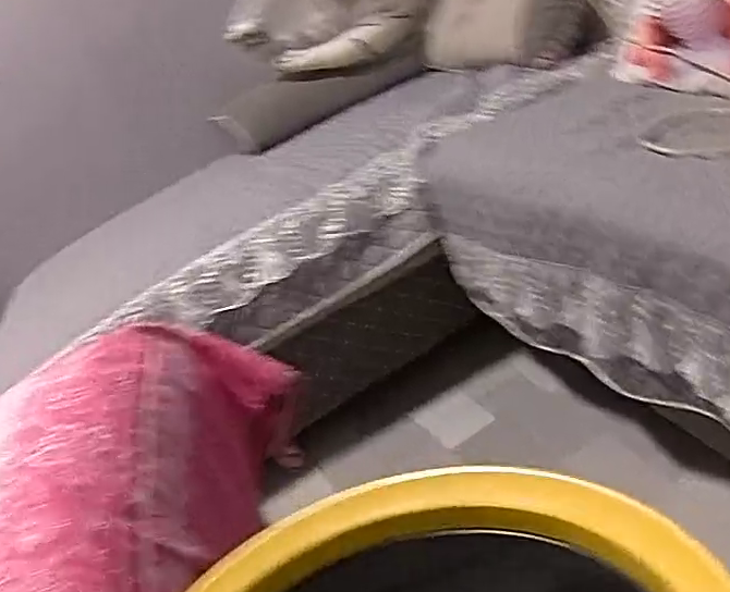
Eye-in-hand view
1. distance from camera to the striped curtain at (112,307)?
I can't answer that: there isn't a striped curtain in the photo.
2. How much distance lies between the point at (366,569) and the yellow-rimmed black bin at (486,494), point to point?
6.9 centimetres.
